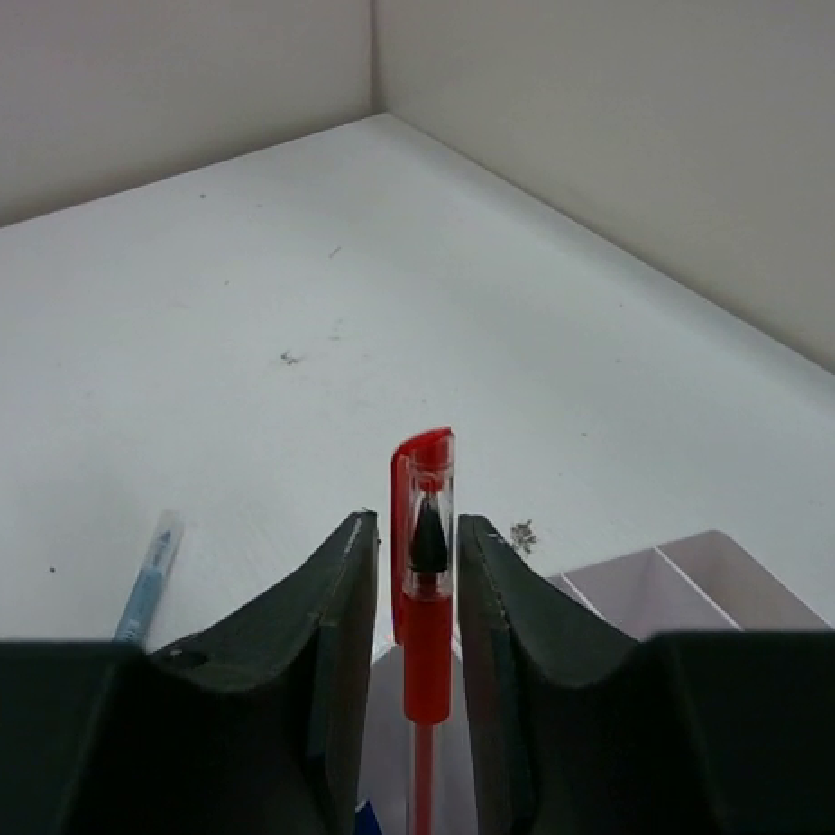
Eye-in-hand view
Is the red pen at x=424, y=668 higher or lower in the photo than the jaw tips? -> lower
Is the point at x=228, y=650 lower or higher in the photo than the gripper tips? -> lower
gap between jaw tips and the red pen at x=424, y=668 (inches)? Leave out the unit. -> 1.1
